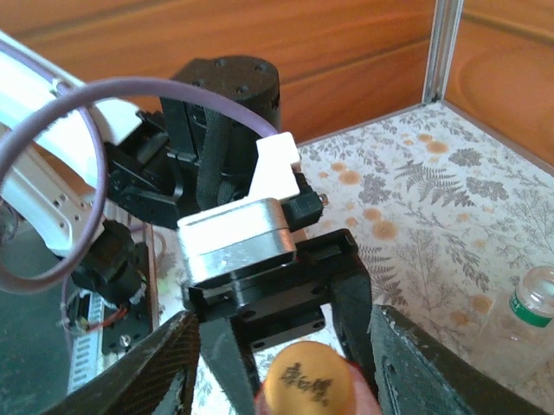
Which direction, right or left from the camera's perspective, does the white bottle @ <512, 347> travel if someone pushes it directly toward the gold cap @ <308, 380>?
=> left
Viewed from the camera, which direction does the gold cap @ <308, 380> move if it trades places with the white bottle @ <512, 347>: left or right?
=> right
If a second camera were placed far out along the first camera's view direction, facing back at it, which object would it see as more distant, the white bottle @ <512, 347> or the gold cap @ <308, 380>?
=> the gold cap
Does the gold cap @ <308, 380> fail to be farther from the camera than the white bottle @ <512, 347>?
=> yes
